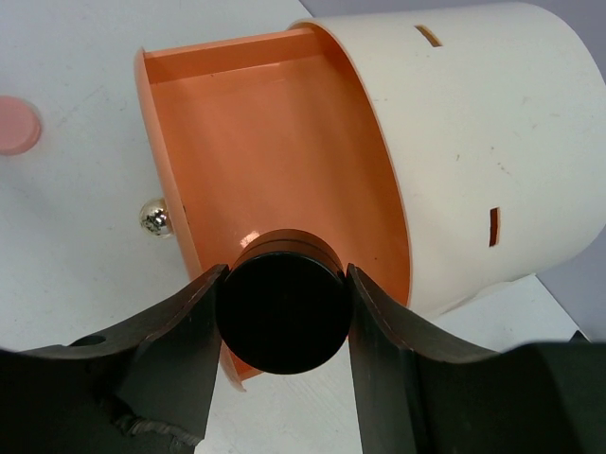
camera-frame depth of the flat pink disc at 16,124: 35.3 centimetres
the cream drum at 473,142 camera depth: 19.2 centimetres
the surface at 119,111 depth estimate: 39.2 centimetres
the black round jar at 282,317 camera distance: 12.7 centimetres
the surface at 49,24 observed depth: 38.7 centimetres
